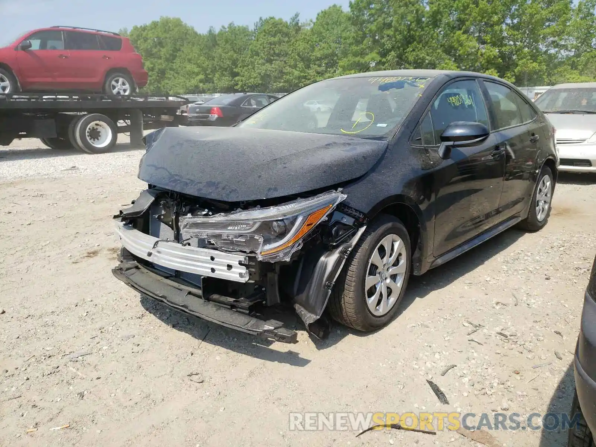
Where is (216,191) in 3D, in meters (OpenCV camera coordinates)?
(-0.46, -0.18, 2.63)

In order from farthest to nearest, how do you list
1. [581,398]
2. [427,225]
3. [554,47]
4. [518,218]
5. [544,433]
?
[554,47] > [518,218] > [427,225] > [544,433] > [581,398]

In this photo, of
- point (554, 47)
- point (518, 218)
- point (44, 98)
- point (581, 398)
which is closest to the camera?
point (581, 398)

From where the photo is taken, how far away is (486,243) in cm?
490

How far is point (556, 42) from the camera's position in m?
36.9

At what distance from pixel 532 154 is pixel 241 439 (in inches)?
157

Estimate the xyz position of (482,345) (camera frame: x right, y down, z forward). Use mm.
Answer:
(1180, 781, 2988)

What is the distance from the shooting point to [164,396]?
2.55 metres

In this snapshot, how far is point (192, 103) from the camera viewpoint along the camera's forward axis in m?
13.7

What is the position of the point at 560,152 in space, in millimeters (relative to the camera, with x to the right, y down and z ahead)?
(4390, -1189, 7816)

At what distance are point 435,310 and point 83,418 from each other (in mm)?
2391

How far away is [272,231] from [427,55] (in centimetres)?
3759

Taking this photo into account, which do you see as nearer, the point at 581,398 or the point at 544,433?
the point at 581,398

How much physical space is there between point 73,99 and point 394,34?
31.9m

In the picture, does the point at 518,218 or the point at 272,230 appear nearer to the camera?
the point at 272,230

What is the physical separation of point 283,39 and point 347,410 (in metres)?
55.5

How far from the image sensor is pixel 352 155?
2.86m

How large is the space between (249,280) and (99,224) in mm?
3732

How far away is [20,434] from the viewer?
2289 millimetres

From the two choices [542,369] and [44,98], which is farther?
[44,98]

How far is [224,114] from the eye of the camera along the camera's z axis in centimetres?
1330

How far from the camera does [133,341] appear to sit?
3084mm

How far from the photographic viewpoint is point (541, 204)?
5238 mm
